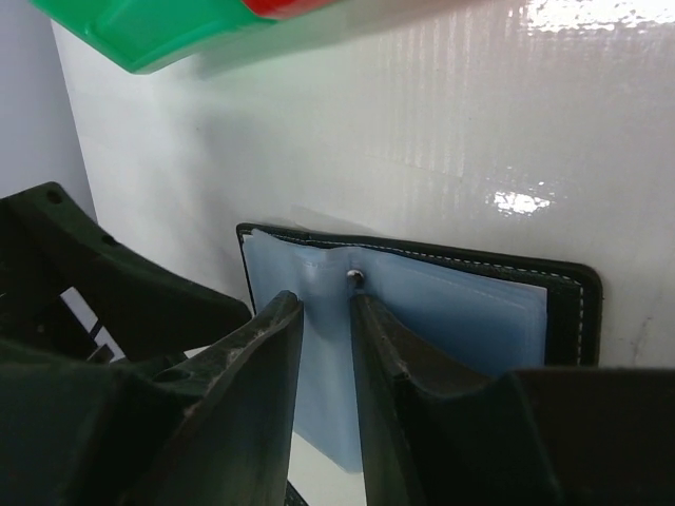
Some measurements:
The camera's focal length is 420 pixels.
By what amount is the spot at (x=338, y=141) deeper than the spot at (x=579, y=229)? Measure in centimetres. 5.3
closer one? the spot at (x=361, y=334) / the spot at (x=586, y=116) spot at (x=586, y=116)
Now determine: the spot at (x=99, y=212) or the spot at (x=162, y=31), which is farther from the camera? spot at (x=99, y=212)
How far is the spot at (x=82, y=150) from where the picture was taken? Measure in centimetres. 49.3
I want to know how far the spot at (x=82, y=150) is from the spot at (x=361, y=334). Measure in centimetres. 50.6
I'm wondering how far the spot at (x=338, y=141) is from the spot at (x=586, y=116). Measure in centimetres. 7.9
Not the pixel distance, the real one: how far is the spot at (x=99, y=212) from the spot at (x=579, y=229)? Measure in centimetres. 54.2
